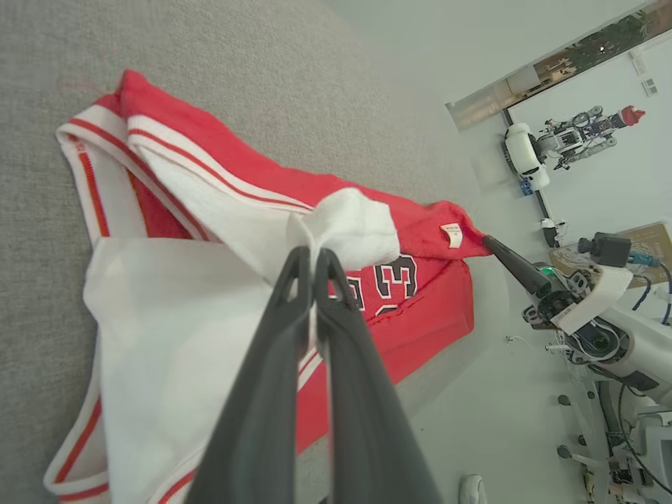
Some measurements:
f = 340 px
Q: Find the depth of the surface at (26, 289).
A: 120 mm.
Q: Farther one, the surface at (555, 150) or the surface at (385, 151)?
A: The surface at (555, 150).
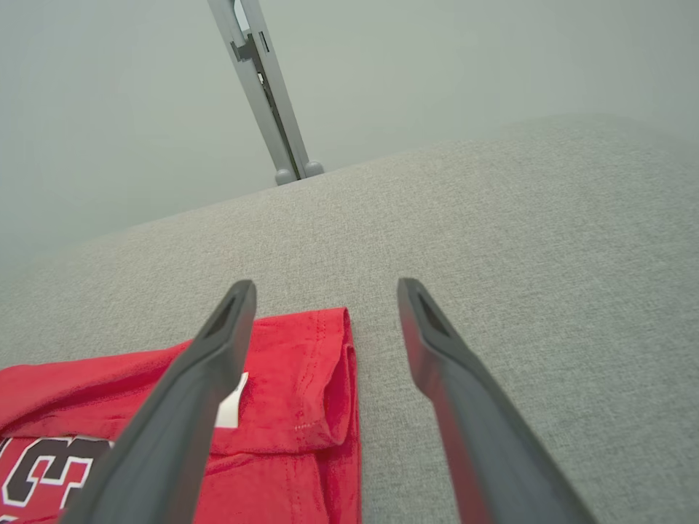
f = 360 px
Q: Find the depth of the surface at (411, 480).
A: 169 mm.
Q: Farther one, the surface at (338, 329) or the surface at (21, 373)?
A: The surface at (21, 373).
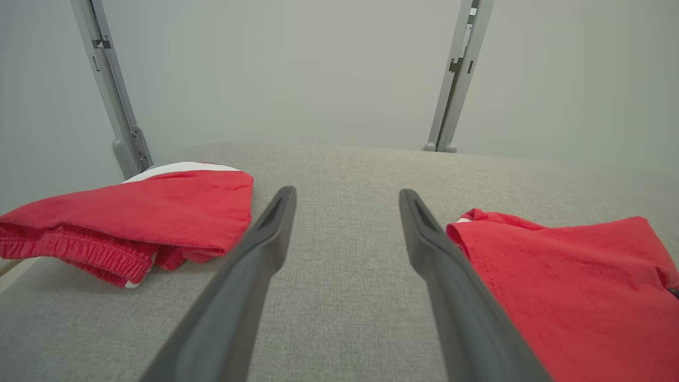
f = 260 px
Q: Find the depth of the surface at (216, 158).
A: 420 mm.
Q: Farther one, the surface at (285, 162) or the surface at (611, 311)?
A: The surface at (285, 162).
